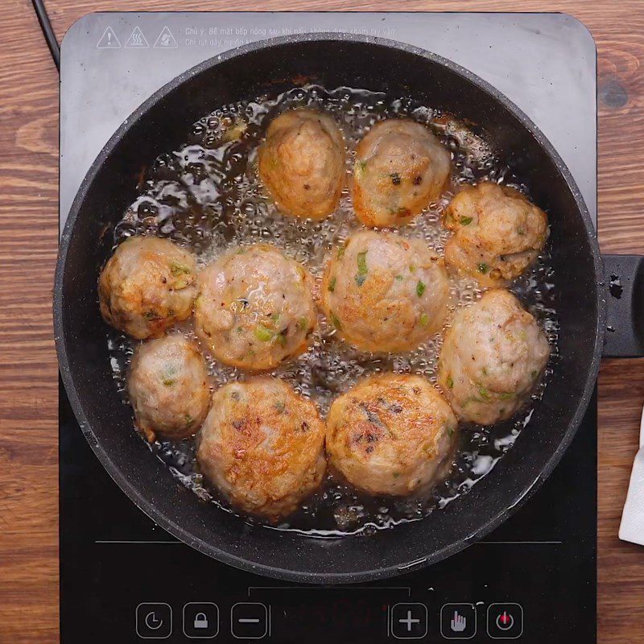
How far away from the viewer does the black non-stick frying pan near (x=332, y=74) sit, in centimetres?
Roughly 59.8 cm

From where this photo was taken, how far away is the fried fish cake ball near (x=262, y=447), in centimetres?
Roughly 56.9 cm

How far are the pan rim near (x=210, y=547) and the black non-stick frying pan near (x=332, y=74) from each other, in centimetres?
Roughly 25.2 cm

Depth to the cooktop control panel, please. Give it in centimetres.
Roughly 61.6 cm

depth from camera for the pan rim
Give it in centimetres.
Roughly 54.2 cm

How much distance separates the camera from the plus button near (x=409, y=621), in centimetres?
Roughly 61.5 cm

